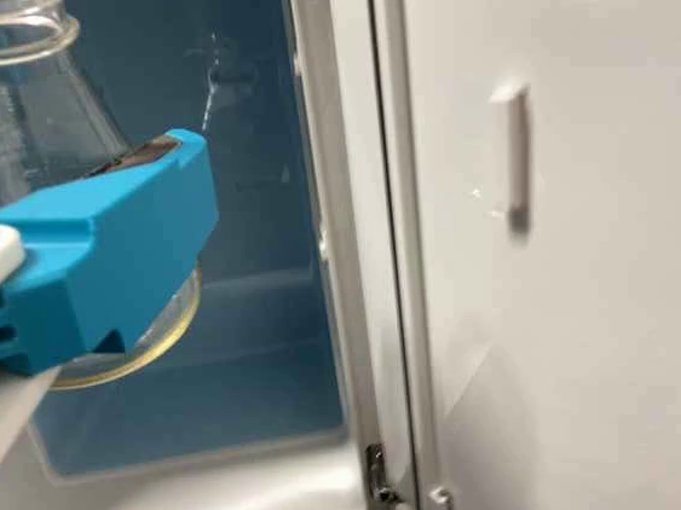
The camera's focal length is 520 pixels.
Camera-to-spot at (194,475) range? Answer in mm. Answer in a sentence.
The camera is separated from the spot at (194,475) by 348 mm.

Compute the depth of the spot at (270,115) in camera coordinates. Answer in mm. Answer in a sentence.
The spot at (270,115) lies at roughly 419 mm from the camera.

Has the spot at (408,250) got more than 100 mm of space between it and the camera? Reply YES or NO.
YES

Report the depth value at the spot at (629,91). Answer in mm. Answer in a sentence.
The z-distance from the camera to the spot at (629,91) is 118 mm.

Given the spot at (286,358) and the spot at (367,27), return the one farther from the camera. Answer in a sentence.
Of the spot at (286,358) and the spot at (367,27), the camera is farther from the spot at (286,358).

